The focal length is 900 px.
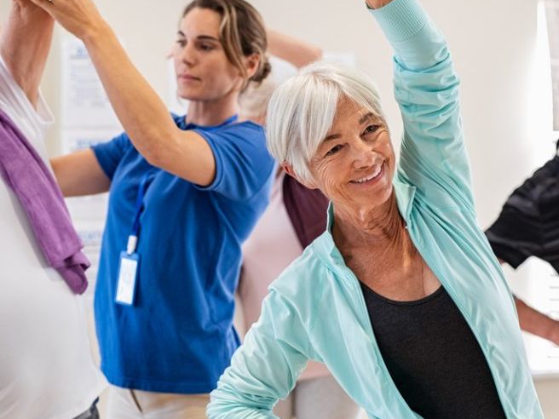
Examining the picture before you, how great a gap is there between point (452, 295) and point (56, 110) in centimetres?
251

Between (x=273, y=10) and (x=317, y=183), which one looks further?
(x=273, y=10)

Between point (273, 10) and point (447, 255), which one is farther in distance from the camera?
point (273, 10)

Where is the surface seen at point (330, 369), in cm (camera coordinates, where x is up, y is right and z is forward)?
(-27, 9, 155)

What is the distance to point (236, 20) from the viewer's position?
2.19 meters

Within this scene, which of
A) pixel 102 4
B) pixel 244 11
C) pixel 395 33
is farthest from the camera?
pixel 102 4

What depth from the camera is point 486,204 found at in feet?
13.3

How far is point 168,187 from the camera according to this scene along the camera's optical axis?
2.09 m

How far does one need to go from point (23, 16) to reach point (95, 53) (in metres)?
0.23

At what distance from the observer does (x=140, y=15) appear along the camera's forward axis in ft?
11.8

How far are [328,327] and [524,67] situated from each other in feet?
9.38

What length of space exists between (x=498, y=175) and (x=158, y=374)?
7.93 feet

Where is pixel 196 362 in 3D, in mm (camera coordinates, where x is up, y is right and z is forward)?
(-351, -191, 2064)

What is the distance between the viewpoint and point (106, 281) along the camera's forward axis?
2.17 m

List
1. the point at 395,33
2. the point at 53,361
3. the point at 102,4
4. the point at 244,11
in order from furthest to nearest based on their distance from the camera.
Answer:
the point at 102,4 → the point at 244,11 → the point at 53,361 → the point at 395,33

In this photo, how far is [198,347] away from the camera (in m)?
2.07

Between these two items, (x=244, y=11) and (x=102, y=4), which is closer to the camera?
(x=244, y=11)

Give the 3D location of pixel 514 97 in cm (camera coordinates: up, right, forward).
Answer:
(50, 105, 405)

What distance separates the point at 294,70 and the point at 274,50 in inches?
21.9

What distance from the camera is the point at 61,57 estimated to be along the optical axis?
3.56 metres

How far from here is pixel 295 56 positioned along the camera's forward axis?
10.5ft

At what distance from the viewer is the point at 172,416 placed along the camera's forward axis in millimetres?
2064

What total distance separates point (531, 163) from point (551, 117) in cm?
23
